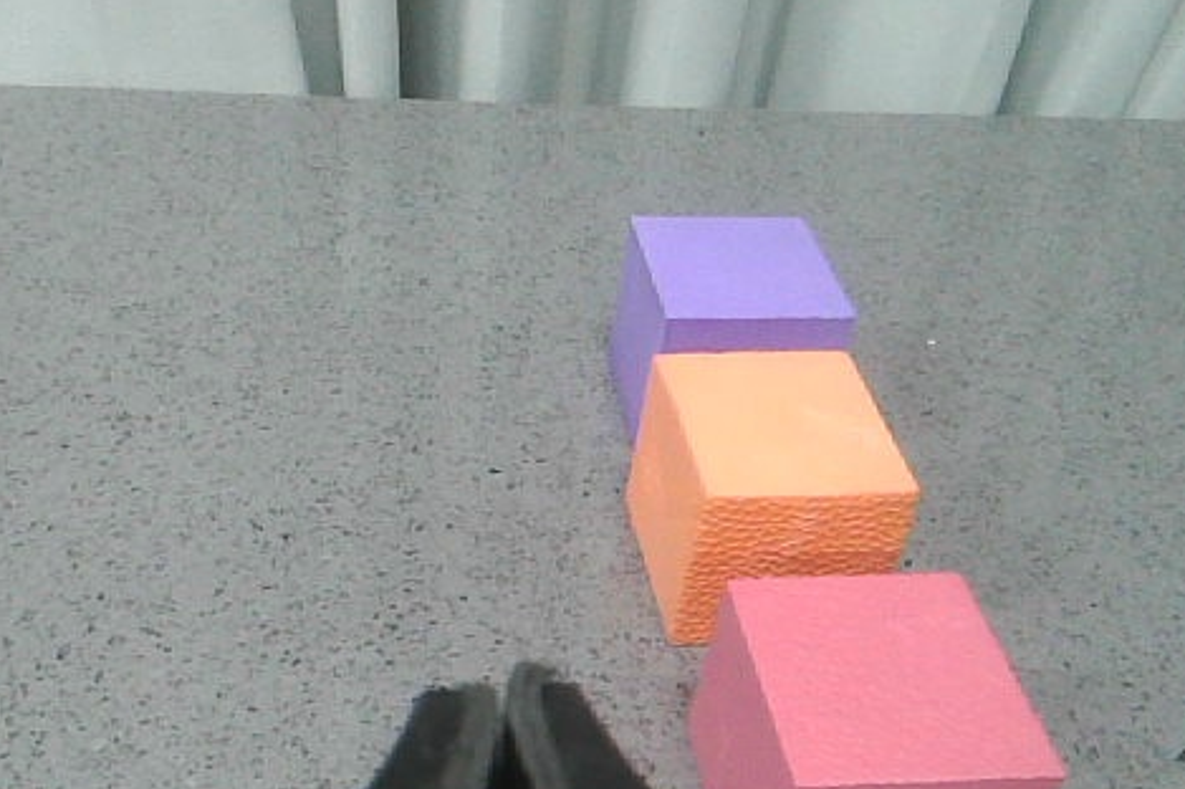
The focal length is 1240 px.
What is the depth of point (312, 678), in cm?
33.8
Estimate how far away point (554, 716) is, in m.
0.106
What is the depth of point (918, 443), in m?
0.432
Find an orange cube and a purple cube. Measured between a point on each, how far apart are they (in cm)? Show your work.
Orange cube: at (766, 466), depth ~ 32.6 cm
Purple cube: at (711, 281), depth ~ 39.3 cm
Offset across the image ~ 5.9 cm
Depth offset = 39.3 - 32.6 = 6.7 cm
Straight-line distance = sqrt(offset across the image**2 + depth offset**2) = sqrt(5.9**2 + 6.7**2) = 8.9 cm
